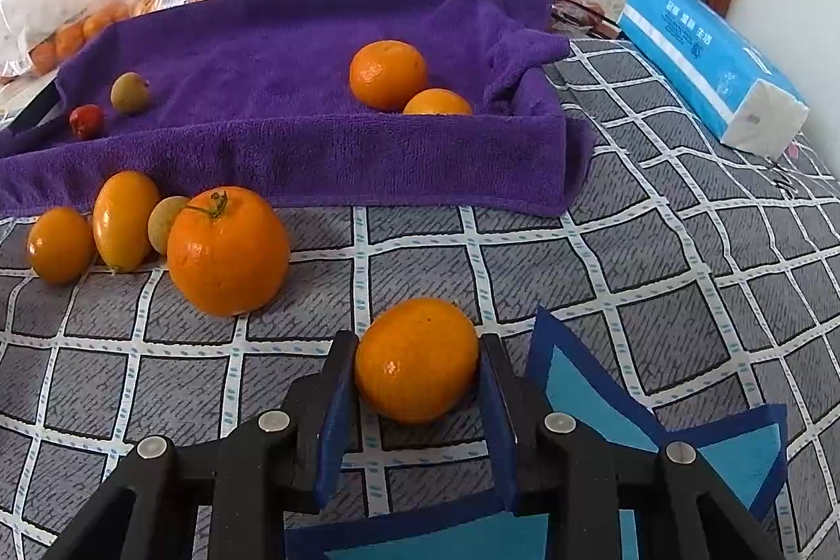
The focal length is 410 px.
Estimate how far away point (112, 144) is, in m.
0.137
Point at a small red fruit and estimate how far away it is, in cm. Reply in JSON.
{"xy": [84, 119], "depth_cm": 17.9}
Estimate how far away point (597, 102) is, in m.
0.226
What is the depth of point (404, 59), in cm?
18.8
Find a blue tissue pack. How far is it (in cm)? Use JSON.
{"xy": [740, 95], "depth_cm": 17.4}
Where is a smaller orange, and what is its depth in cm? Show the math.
Pixel: (436, 101)
Opposite edges: (408, 101), (467, 101)
Span in the image = 467 - 408 = 59 px
Physical span ≈ 2.5 cm
Distance from the camera = focal length × physical span / span in the image = 410 × 2.5 / 59 = 17.4 cm
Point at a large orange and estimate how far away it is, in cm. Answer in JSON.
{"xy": [229, 248], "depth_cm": 11.1}
